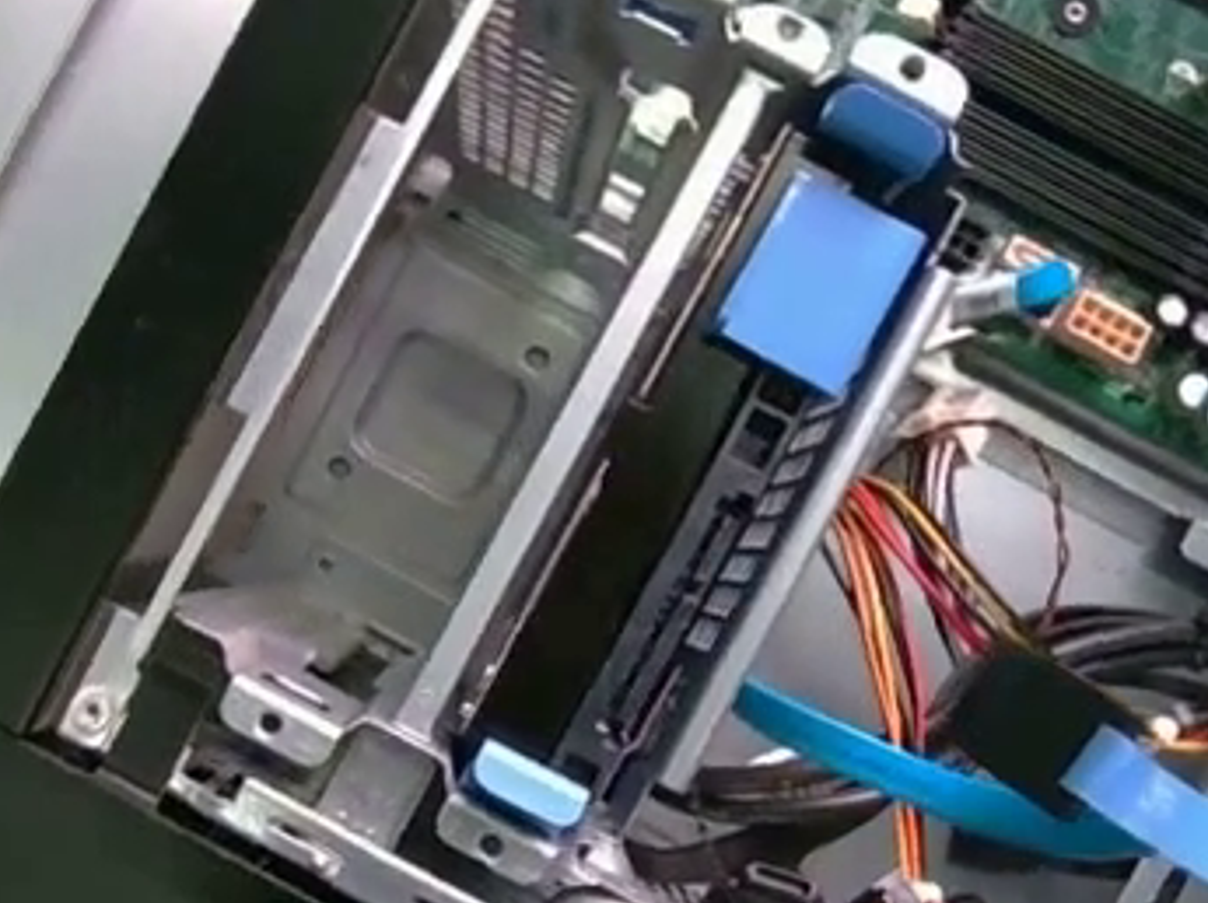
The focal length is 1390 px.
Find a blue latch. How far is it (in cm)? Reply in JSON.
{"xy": [828, 271], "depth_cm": 19.7}
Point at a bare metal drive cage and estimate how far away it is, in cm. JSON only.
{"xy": [432, 411], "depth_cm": 35.7}
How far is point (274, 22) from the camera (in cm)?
18.4
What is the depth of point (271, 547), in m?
0.357
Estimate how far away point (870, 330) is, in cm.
19.8
